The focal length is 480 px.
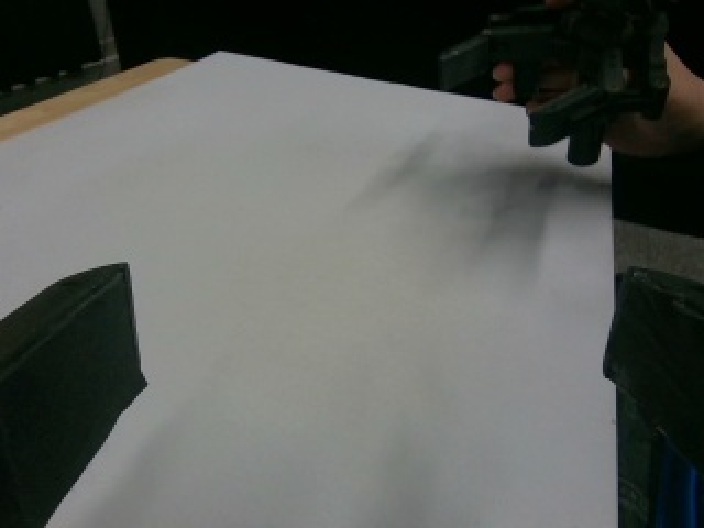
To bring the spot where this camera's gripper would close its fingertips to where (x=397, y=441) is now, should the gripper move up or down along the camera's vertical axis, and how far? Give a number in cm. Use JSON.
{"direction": "down", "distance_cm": 7.2}

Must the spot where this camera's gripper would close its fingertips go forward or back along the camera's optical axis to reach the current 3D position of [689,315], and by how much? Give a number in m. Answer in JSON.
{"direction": "back", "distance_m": 0.040}

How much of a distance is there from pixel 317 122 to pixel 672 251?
132.5cm

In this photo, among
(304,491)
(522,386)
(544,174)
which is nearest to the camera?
(304,491)

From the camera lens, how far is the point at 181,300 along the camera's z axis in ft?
0.891

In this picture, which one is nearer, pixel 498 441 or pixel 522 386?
pixel 498 441

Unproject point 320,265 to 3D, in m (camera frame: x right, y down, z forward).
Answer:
(-0.021, 0.001, 0.307)

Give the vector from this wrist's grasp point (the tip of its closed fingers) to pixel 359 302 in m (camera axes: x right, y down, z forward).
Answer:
(0.001, 0.015, 0.170)

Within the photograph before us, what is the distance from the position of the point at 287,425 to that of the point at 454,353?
3.85 inches

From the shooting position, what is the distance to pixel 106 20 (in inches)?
82.80

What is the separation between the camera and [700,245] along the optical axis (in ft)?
4.743

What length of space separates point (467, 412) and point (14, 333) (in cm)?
20.6

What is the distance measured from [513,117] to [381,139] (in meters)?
0.168

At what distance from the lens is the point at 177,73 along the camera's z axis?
22.14 inches

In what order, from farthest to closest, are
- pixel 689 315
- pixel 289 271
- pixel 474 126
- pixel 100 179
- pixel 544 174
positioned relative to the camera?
pixel 474 126 > pixel 544 174 > pixel 100 179 > pixel 289 271 > pixel 689 315

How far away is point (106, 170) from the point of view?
378 mm

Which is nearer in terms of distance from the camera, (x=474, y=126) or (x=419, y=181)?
(x=419, y=181)

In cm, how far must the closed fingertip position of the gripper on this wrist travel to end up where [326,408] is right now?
12.8

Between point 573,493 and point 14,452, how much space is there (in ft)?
0.697

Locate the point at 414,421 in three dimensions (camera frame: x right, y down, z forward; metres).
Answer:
(0.029, 0.074, 0.225)

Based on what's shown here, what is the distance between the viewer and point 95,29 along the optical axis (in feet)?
6.797

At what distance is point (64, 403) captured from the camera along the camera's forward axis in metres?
0.068

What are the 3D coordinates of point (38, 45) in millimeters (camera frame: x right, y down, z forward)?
(-1289, -900, 1879)

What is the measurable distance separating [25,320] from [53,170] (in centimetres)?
37.0

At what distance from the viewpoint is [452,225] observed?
355 millimetres

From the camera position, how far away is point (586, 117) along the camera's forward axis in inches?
11.17
